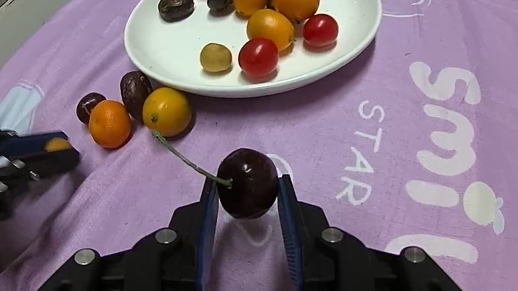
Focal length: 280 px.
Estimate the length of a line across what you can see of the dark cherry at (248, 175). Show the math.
Actual span: about 3.1 cm
Edges: (248, 148), (248, 218)
Span in the image = 218 - 148 = 70 px
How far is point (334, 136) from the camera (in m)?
0.185
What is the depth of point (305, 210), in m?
0.088
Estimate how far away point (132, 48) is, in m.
0.229
